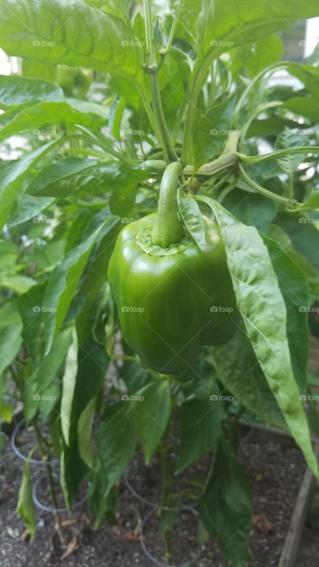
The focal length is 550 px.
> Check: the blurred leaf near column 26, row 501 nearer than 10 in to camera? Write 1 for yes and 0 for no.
0
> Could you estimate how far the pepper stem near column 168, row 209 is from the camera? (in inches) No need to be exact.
12 in
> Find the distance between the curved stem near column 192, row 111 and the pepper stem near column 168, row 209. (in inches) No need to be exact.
3 in
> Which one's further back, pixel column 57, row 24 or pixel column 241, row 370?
Pixel column 241, row 370
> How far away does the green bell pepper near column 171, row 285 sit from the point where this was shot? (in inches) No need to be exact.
12 in
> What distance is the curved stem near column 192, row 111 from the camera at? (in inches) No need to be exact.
13 in
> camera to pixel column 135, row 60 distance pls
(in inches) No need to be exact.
13 in
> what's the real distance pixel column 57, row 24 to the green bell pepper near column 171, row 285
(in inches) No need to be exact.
6 in
